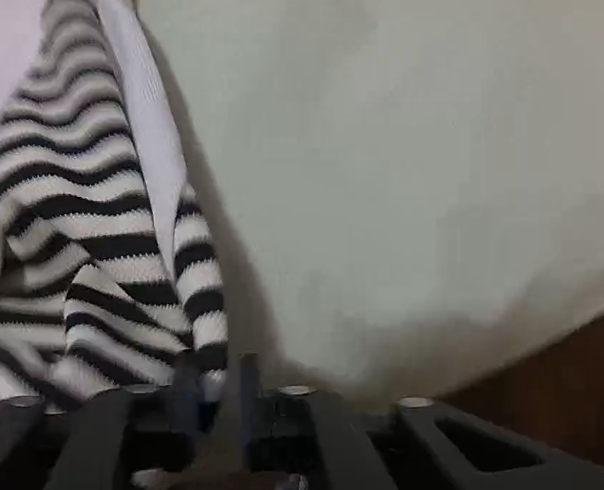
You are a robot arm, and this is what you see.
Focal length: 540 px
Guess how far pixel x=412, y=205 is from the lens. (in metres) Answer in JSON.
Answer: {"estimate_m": 0.190}
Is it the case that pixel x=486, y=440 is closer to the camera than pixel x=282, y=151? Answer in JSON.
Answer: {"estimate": true}
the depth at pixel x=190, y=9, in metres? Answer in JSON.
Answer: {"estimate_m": 0.211}
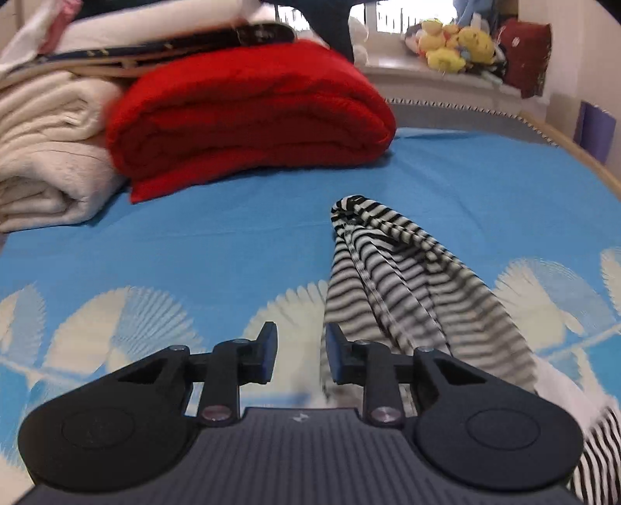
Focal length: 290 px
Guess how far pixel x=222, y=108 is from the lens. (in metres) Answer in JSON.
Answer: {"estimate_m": 0.433}
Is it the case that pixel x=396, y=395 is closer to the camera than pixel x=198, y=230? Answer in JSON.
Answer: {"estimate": true}
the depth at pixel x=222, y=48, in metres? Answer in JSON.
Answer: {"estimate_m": 0.445}
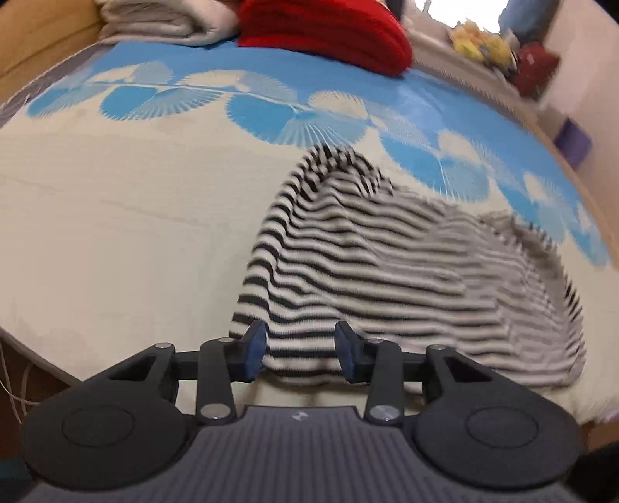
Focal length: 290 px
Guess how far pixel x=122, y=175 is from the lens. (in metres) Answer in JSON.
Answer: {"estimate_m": 0.334}
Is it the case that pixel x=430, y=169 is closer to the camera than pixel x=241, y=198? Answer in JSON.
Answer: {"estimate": false}
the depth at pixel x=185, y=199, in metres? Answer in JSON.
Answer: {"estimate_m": 0.331}
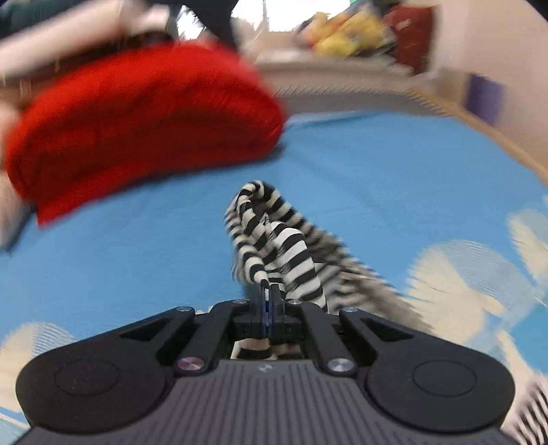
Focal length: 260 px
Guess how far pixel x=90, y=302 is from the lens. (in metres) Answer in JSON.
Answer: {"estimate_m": 0.274}
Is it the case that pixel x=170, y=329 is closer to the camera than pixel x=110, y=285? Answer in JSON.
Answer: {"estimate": true}
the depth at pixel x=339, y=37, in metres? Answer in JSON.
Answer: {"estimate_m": 0.801}
